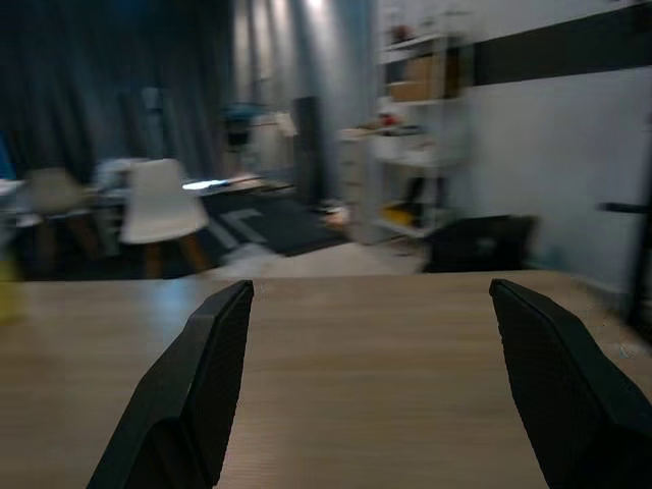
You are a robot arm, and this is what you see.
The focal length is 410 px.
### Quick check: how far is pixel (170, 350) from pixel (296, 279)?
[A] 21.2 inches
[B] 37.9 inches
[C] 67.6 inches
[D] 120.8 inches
[A] 21.2 inches

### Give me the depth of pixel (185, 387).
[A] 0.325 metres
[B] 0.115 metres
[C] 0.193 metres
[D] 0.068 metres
[D] 0.068 metres

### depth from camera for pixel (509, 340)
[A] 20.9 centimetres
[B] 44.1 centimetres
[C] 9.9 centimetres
[C] 9.9 centimetres

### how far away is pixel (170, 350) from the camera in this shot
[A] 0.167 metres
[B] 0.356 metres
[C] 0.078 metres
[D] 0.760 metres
[C] 0.078 metres

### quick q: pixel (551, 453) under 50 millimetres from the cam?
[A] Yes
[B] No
[B] No

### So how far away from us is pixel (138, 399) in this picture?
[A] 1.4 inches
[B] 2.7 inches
[B] 2.7 inches

